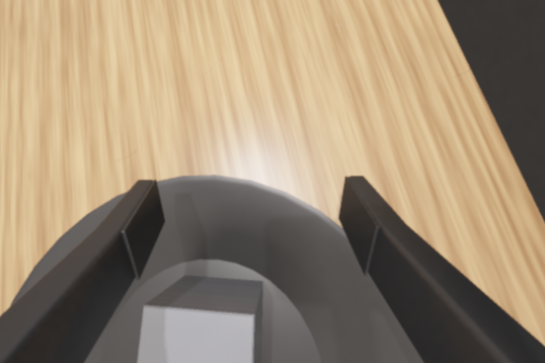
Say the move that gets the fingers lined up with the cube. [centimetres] Left by 1.7 cm, then down by 3.4 cm
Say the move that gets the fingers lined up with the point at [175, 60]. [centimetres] Left by 4.9 cm, then up by 4.2 cm
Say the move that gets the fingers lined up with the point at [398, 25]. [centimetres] Right by 8.8 cm, then up by 6.3 cm
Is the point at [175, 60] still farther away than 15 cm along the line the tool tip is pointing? Nope
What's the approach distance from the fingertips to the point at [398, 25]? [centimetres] 8.6 cm
